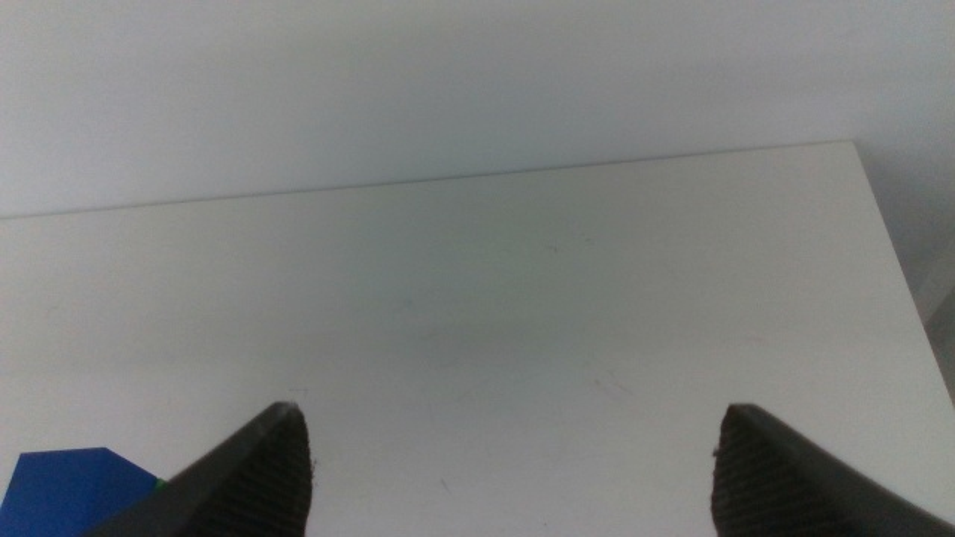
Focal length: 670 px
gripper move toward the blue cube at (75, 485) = 8.3 inches left / 6.0 inches down / 7.3 inches forward
